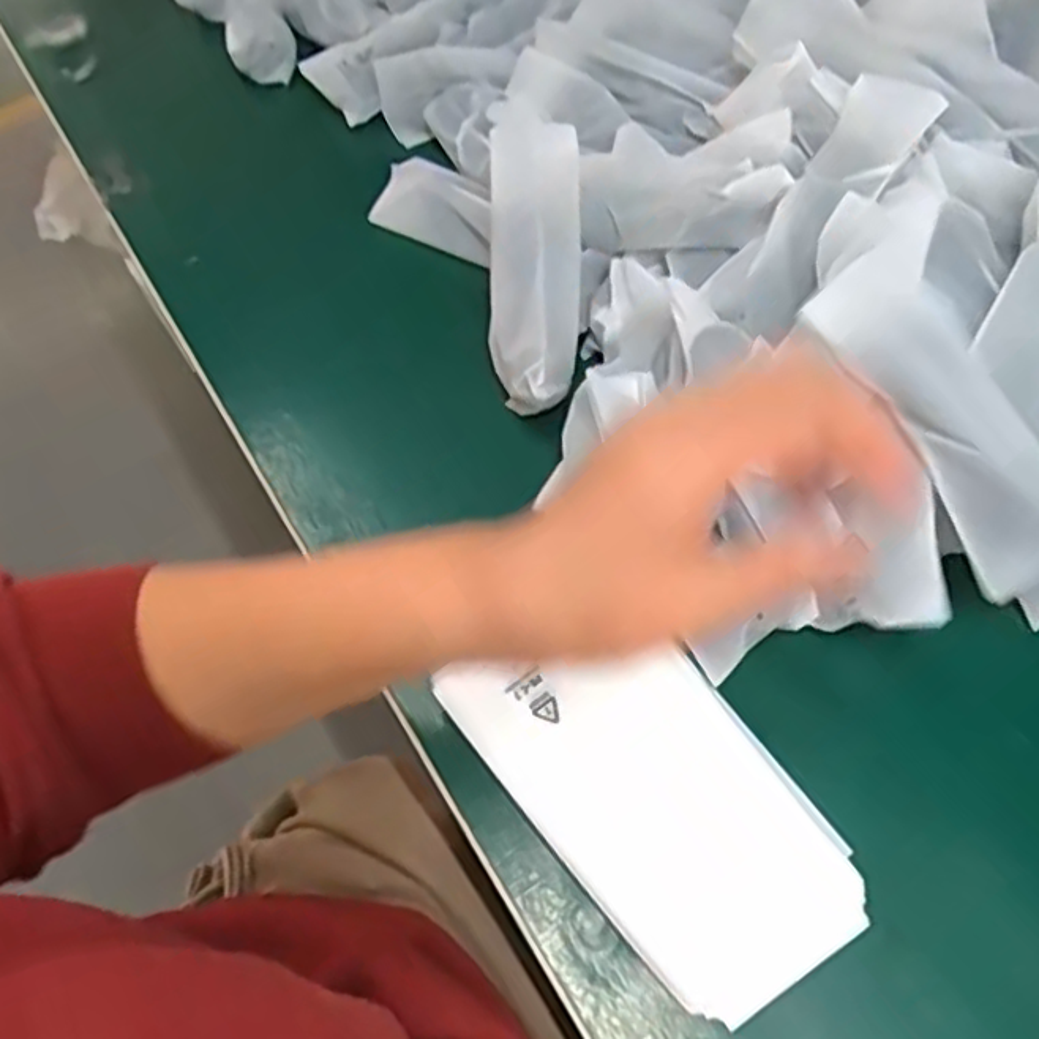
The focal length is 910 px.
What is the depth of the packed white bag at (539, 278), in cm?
47.3
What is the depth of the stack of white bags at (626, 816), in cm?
38.0
